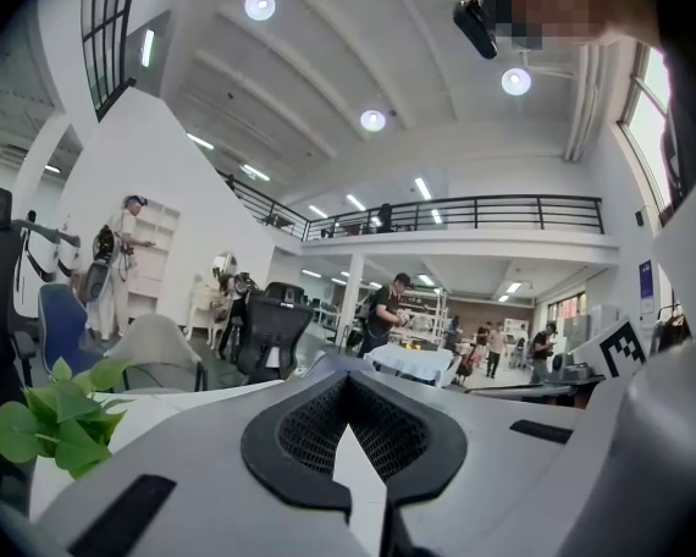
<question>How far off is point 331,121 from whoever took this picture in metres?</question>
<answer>About 4.55 m.</answer>
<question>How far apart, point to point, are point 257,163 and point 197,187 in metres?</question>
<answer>About 5.18 m.</answer>
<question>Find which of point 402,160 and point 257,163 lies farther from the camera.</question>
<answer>Point 257,163.</answer>
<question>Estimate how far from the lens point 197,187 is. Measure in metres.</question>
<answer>About 2.31 m.</answer>
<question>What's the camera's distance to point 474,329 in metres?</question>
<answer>About 6.37 m.</answer>
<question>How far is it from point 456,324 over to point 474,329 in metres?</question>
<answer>About 1.69 m.</answer>
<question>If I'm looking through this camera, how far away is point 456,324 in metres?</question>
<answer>About 5.56 m.</answer>
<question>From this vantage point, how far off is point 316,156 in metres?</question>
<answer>About 5.97 m.</answer>
